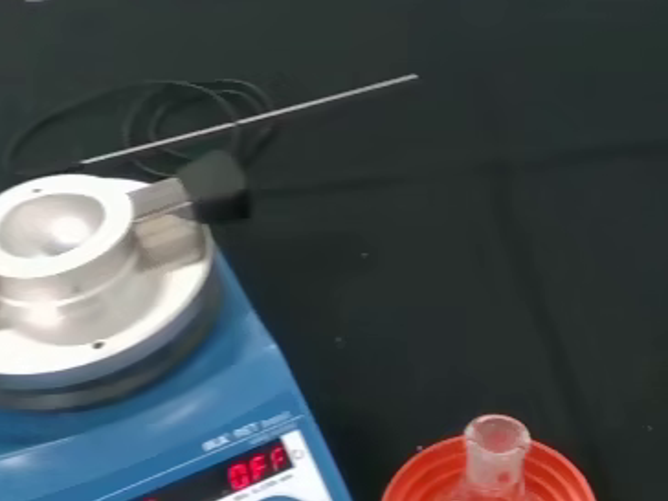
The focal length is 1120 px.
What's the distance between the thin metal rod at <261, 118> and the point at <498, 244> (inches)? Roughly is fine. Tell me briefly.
Straight line: 9 in.
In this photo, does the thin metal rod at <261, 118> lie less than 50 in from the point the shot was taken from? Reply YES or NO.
YES
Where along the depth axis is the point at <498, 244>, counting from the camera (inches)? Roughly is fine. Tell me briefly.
I'd say 27 in.
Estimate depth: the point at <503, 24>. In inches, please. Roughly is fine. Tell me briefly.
It's roughly 35 in from the lens.
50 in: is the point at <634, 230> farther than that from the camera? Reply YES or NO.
NO
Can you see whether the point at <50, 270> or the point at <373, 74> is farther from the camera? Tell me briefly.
The more distant is the point at <373, 74>.
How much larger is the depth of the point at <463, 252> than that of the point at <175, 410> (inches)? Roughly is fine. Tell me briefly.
The point at <463, 252> sits 6 in further back.
